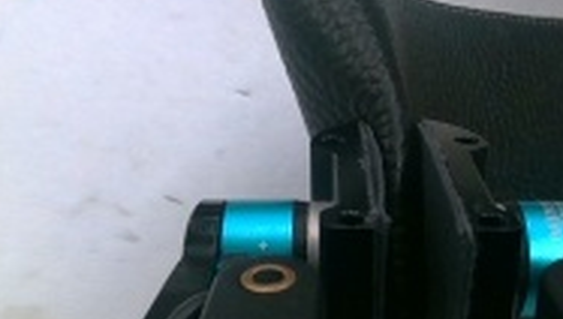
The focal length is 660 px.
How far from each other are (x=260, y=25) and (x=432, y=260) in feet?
0.448

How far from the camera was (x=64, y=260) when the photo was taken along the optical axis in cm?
16.3

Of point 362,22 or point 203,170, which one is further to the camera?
point 203,170

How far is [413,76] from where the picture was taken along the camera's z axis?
0.463 feet

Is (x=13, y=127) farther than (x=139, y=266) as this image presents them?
Yes

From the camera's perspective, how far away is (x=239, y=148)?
7.30 inches

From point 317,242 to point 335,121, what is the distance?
40 mm

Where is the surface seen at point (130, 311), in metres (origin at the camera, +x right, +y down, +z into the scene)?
(-0.035, 0.036, 0.156)

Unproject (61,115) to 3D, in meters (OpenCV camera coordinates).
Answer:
(-0.061, -0.012, 0.189)

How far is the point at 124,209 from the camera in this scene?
6.79 inches

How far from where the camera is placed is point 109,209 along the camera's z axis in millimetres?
172

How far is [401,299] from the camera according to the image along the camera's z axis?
101 millimetres

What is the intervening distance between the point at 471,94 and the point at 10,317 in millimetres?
121

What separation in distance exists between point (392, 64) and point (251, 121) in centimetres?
7.3

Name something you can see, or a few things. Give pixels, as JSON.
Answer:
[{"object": "wallet", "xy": [537, 94]}]

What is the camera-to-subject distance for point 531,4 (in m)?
0.230

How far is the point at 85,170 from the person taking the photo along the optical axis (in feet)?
0.587

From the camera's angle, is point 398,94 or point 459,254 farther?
point 398,94
